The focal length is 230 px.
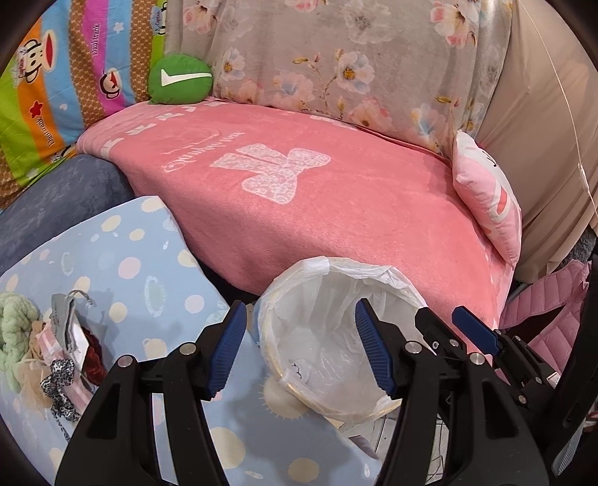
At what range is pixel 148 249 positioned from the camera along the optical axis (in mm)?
339

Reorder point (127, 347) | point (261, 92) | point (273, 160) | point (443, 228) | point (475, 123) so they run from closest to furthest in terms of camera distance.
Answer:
point (127, 347) < point (443, 228) < point (273, 160) < point (475, 123) < point (261, 92)

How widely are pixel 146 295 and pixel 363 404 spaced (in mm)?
330

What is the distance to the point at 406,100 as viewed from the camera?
679 millimetres

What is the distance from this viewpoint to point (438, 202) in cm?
52.2

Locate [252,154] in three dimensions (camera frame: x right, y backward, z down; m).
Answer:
(-0.118, -0.540, -0.222)

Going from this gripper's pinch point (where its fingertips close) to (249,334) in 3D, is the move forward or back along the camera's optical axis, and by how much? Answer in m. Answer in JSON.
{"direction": "forward", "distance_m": 0.151}

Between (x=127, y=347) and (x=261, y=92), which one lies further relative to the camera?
(x=261, y=92)

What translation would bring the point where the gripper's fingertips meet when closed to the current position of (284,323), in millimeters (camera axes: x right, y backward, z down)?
(-26, -246, 103)

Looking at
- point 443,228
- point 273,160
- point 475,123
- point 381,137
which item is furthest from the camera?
point 381,137

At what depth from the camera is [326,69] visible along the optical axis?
0.72 m

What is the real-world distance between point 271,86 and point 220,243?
80.4cm

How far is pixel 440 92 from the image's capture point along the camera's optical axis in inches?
23.51

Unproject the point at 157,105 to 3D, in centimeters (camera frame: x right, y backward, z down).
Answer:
(-68.6, -81.0, -66.0)

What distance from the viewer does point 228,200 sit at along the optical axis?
1.347 ft

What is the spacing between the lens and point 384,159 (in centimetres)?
65.1

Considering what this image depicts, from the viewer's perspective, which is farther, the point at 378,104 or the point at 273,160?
the point at 378,104

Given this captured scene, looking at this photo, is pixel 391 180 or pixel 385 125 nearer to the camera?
pixel 391 180

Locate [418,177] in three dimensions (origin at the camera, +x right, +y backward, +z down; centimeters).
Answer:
(35.6, -60.5, -19.5)

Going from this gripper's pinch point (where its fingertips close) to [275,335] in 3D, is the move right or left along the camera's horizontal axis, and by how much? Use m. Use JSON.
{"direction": "left", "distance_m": 0.030}

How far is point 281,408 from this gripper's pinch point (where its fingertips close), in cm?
17.9

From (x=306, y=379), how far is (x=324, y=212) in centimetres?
34.4

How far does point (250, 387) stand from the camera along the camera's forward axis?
228mm

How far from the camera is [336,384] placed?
43.4 centimetres

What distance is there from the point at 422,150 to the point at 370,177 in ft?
1.46

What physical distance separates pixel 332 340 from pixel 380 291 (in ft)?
0.54

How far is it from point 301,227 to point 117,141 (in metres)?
0.70
